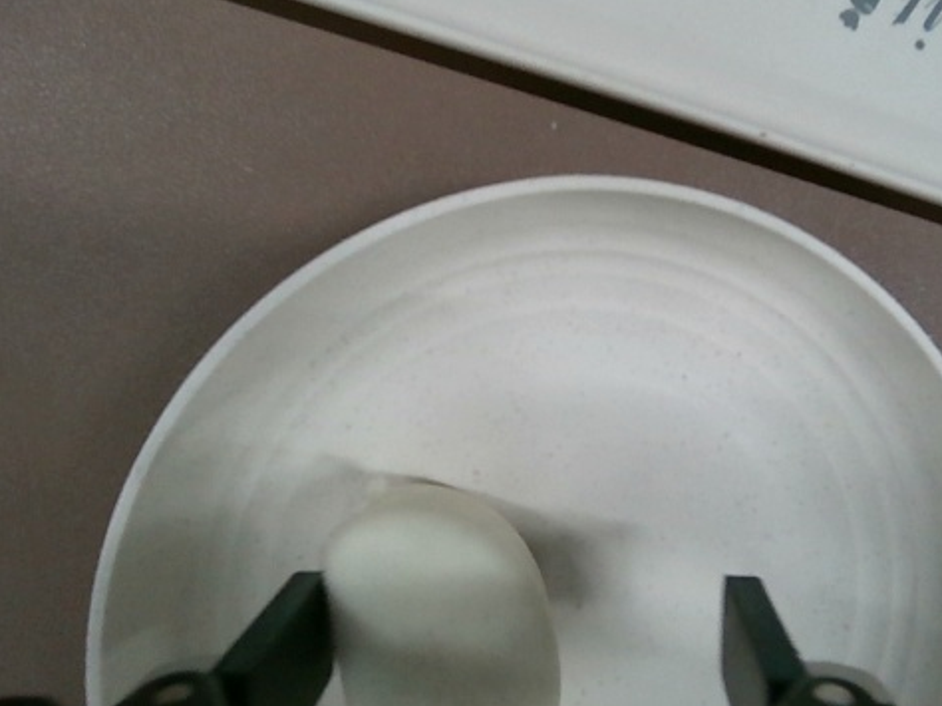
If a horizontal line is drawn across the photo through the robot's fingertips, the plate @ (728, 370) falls above it.
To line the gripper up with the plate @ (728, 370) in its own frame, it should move 0.046 meters right and 0.053 meters up.
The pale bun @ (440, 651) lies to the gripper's left.
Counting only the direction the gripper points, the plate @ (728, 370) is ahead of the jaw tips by 0.019 meters.
